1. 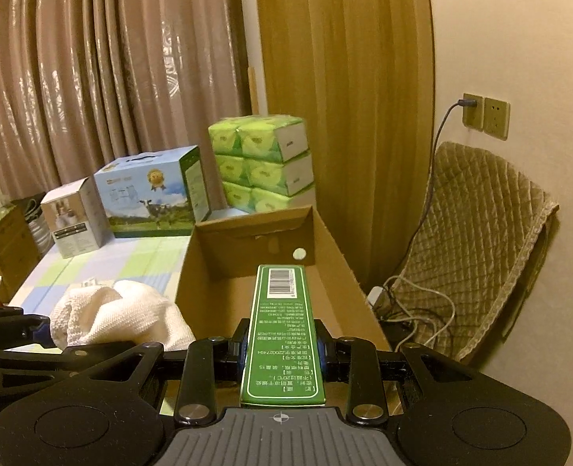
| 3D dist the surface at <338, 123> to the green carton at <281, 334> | 30 in. |
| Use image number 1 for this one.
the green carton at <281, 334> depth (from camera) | 4 in. |
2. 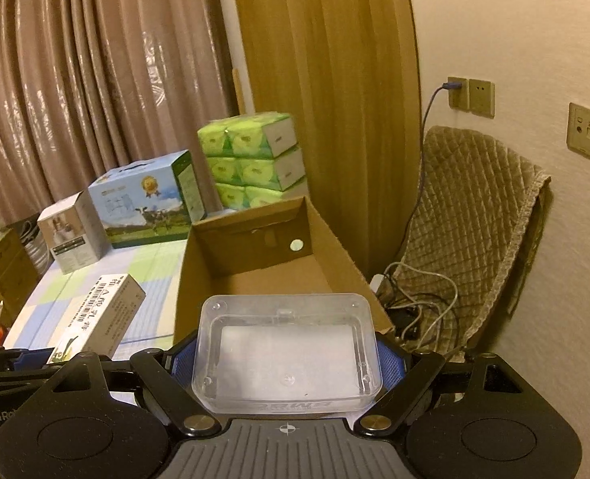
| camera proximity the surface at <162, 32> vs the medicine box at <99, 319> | The medicine box at <99, 319>. |
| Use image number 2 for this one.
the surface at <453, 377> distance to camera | 3 in. |
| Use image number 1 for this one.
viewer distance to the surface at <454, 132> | 28 in. |
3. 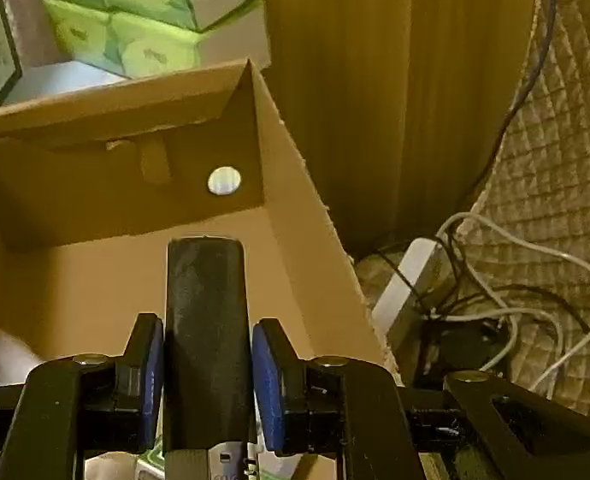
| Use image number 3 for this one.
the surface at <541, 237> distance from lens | 30 in. |
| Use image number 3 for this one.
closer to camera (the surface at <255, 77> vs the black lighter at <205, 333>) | The black lighter at <205, 333>. |
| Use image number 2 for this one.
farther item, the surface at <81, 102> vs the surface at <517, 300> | The surface at <81, 102>. |
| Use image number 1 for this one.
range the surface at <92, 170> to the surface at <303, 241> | 61 in. |
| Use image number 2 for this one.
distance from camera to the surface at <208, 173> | 34 in. |
